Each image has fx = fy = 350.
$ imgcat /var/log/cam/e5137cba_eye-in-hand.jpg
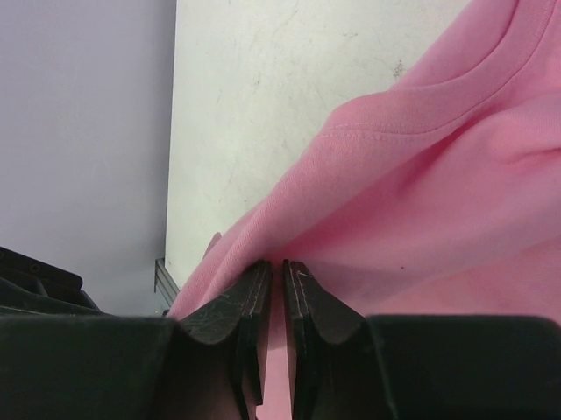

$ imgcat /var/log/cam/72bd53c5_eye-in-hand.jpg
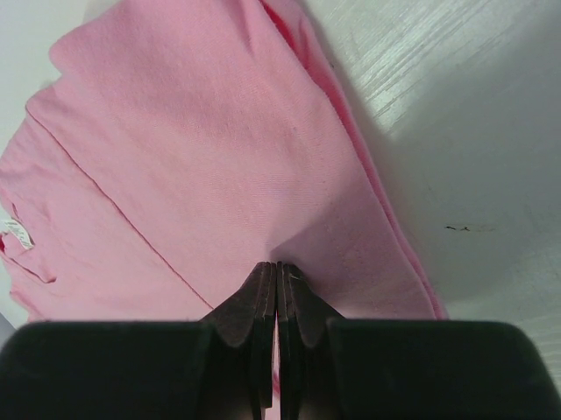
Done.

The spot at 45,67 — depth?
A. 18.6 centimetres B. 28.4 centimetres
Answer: A
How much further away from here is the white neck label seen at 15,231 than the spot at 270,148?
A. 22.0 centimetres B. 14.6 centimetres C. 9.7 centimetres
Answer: A
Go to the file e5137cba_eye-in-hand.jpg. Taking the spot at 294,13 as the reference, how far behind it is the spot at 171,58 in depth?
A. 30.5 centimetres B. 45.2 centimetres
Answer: A
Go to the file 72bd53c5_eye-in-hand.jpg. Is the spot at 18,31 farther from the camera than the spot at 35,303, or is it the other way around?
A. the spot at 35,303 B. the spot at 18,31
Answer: A
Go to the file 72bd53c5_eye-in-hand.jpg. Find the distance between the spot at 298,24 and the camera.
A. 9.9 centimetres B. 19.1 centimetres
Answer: A
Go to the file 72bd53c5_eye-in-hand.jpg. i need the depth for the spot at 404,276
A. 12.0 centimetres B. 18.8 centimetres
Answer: A
